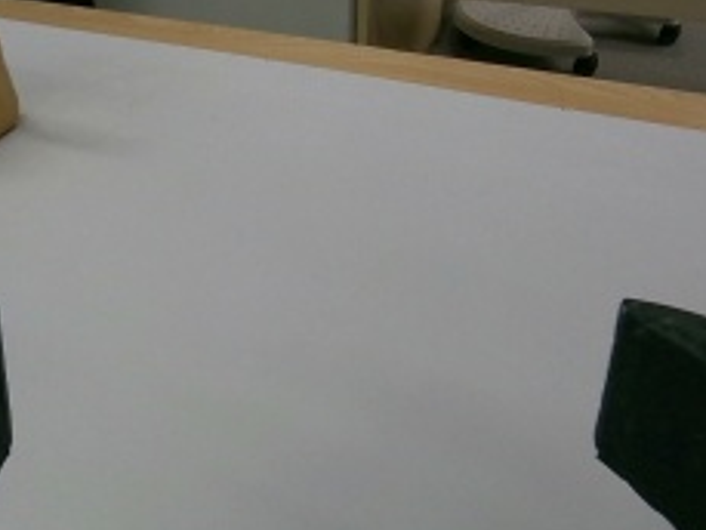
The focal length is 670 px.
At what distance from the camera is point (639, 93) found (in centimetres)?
48.3

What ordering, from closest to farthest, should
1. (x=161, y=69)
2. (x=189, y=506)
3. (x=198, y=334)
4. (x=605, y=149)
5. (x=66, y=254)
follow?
(x=189, y=506) < (x=198, y=334) < (x=66, y=254) < (x=605, y=149) < (x=161, y=69)

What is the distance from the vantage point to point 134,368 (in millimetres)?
249

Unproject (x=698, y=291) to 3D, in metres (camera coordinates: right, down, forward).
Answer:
(0.137, 0.011, 0.295)

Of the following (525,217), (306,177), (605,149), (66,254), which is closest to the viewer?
(66,254)

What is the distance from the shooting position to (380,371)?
25.4 cm

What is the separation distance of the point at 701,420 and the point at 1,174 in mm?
371

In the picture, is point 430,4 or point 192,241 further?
point 430,4

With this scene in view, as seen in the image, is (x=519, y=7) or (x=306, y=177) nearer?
(x=306, y=177)

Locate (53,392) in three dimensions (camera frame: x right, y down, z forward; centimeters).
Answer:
(-11.3, 4.8, 23.8)

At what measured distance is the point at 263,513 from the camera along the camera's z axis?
0.674 feet

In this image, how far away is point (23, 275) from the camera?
291 mm

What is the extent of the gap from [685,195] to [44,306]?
0.997 feet

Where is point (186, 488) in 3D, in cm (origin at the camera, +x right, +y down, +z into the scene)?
(-5.4, 7.3, 21.0)

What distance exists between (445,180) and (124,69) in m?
0.260

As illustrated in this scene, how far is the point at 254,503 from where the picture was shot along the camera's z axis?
208mm

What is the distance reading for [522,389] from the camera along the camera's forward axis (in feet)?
0.822

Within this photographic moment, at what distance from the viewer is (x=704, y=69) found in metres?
1.932

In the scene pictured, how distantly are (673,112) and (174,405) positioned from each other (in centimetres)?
37.5

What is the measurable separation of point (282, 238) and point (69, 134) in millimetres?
176

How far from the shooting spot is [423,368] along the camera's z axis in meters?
0.256

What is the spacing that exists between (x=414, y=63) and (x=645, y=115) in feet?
0.534

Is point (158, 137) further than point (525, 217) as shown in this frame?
Yes
